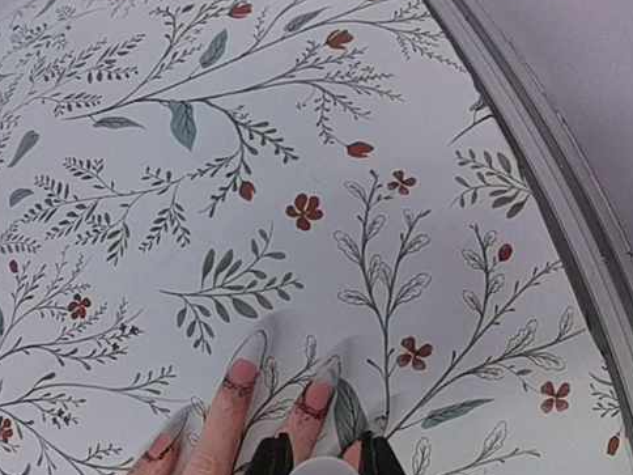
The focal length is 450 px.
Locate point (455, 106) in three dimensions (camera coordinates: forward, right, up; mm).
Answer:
(207, 69, 64)

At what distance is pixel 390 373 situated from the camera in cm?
17.2

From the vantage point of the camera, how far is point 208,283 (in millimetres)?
199

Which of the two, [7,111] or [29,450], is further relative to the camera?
[7,111]

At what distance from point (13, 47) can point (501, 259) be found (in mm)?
413

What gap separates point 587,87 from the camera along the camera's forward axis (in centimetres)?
20.4

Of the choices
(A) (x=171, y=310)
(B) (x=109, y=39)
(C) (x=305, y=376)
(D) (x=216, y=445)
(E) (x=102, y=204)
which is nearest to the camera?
(D) (x=216, y=445)

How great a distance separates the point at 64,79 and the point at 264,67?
0.517 ft

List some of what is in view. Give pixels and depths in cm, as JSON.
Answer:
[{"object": "nails", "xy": [241, 374], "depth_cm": 16.3}]

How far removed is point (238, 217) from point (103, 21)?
21.5 centimetres

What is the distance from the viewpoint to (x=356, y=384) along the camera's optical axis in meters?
0.173

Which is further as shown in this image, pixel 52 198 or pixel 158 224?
pixel 52 198

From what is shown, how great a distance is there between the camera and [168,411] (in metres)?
0.182

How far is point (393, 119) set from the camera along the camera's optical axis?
8.27 inches

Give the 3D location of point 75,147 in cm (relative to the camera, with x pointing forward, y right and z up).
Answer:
(24.5, -15.0, 5.5)

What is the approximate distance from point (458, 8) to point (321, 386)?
0.241m

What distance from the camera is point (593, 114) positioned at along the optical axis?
20.7cm

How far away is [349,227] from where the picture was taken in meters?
0.196
